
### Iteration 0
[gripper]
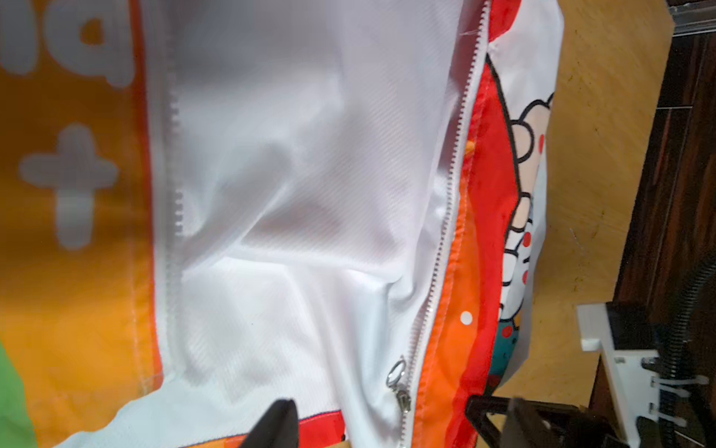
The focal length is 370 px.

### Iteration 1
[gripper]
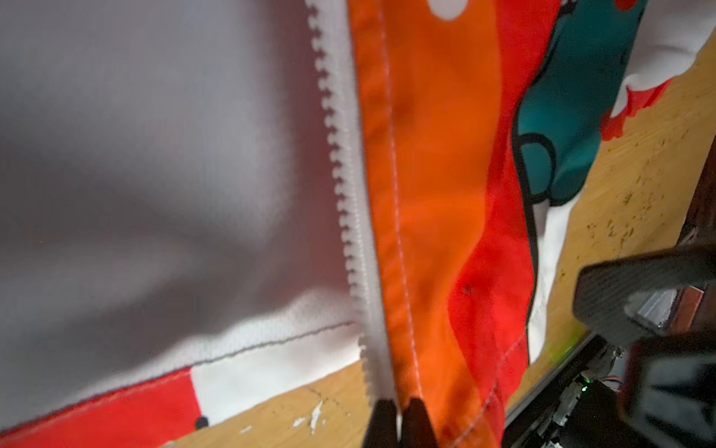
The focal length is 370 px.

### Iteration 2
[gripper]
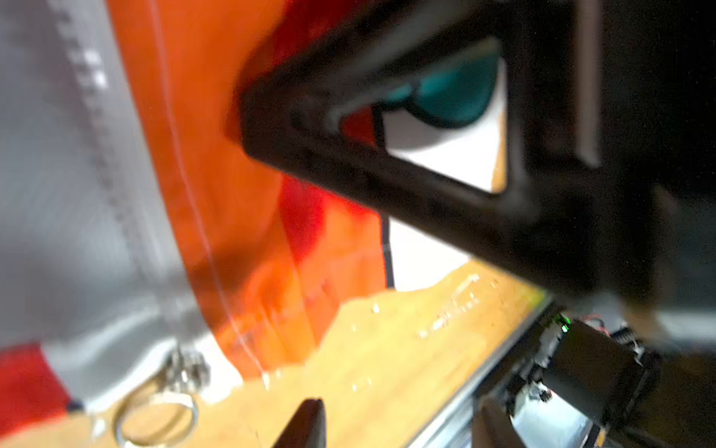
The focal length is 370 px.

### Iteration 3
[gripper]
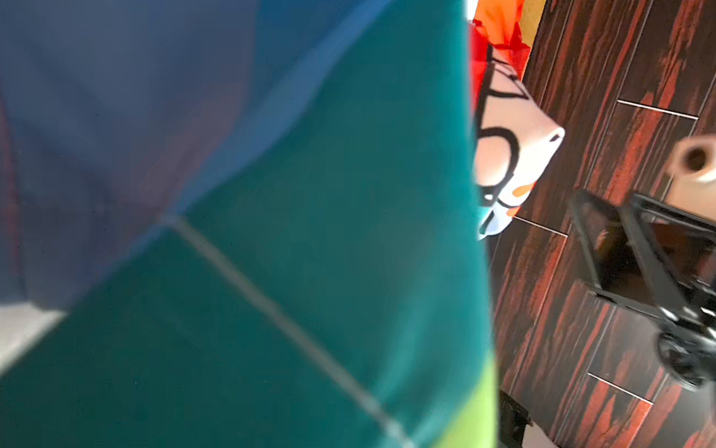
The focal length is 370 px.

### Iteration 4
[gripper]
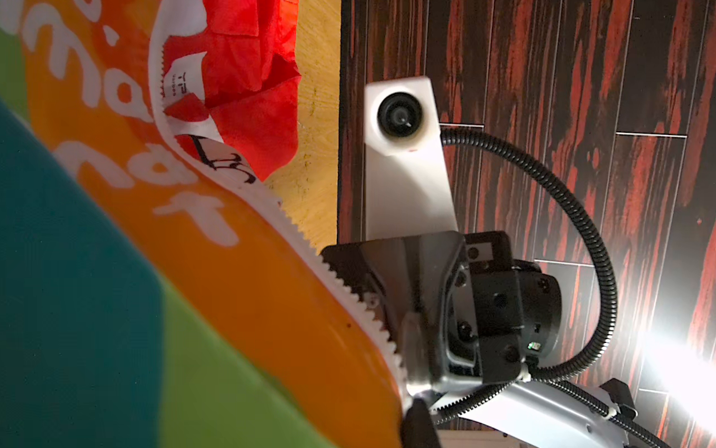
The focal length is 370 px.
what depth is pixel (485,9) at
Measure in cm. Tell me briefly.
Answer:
61.5 cm, roughly.
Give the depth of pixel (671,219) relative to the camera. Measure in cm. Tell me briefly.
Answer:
60.2 cm or so.
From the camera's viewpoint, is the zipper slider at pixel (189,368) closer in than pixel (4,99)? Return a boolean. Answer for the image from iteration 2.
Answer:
false
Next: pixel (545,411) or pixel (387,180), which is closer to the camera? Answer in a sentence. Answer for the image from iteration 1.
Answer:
Pixel (387,180) is the nearer one.
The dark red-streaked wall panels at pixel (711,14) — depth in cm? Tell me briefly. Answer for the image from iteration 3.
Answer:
Maybe 47.3 cm.
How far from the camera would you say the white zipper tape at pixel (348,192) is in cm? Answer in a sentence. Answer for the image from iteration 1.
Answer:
The white zipper tape at pixel (348,192) sits about 8.1 cm away.
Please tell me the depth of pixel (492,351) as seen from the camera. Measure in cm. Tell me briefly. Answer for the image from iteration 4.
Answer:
17.0 cm or so.
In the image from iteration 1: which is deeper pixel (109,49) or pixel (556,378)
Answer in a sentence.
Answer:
Pixel (556,378), it's more distant.
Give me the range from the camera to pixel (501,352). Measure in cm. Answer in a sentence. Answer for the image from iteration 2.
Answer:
It's 28.0 cm away.
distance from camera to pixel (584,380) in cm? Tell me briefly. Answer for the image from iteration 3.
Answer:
Approximately 68.6 cm.
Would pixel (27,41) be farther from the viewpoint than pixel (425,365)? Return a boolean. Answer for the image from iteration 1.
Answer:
false
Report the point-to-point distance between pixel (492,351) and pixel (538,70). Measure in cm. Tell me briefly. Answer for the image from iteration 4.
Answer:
About 59.1 cm, straight-line.
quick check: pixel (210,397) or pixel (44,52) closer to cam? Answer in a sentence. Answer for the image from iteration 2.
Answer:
Pixel (44,52) is closest.
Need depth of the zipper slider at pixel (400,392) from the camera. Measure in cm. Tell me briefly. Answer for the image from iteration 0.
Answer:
26.5 cm.
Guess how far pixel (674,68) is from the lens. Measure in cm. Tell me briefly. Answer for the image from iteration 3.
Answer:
Approximately 50.7 cm.
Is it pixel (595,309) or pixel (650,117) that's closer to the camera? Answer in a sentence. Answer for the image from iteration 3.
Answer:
Pixel (650,117) is nearer.
